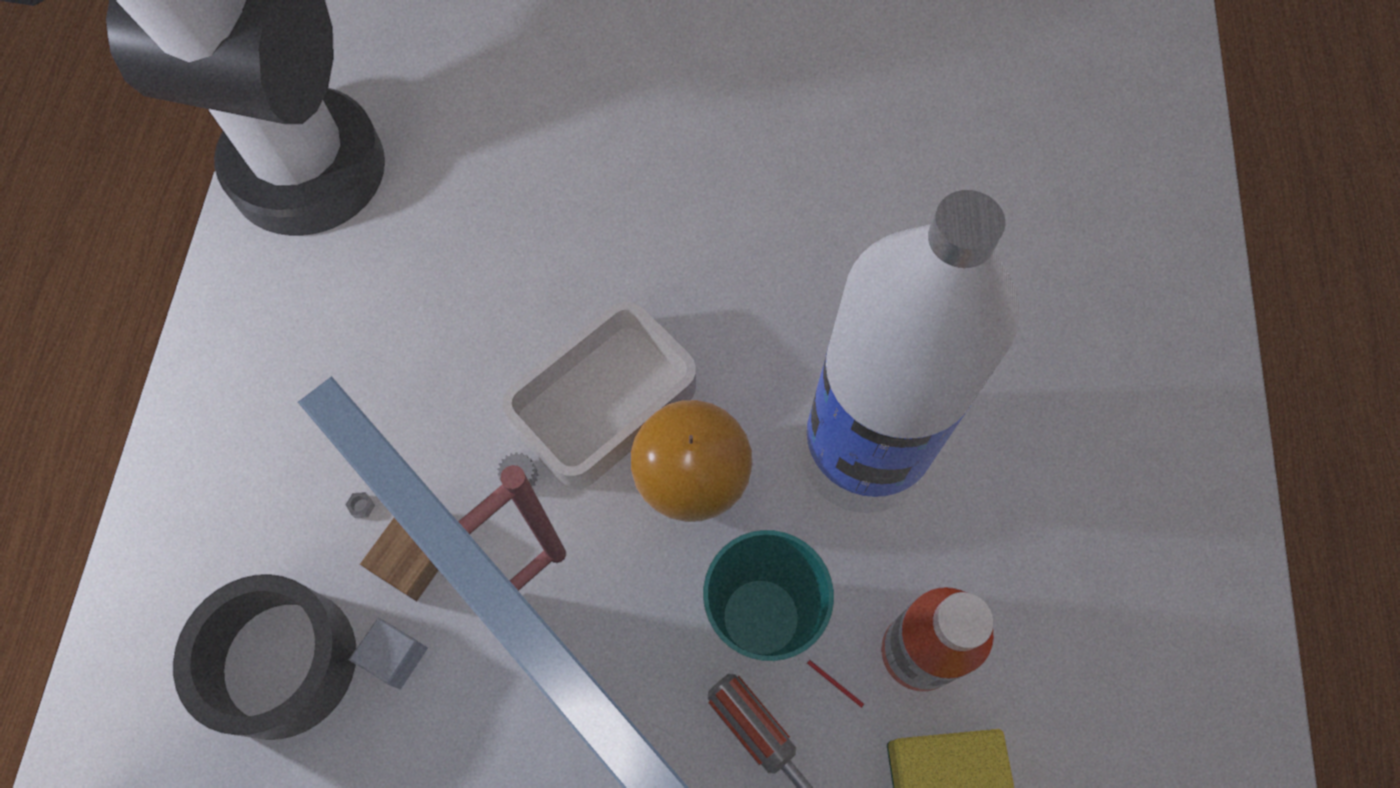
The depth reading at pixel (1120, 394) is 74 cm.
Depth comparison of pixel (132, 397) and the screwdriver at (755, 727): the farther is pixel (132, 397).
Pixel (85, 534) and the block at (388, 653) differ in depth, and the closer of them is the block at (388, 653).
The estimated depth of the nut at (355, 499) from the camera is 70 cm.
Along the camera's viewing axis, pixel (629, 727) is 29 cm out.
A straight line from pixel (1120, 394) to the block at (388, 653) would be 54 cm long.
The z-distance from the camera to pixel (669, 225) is 79 cm.
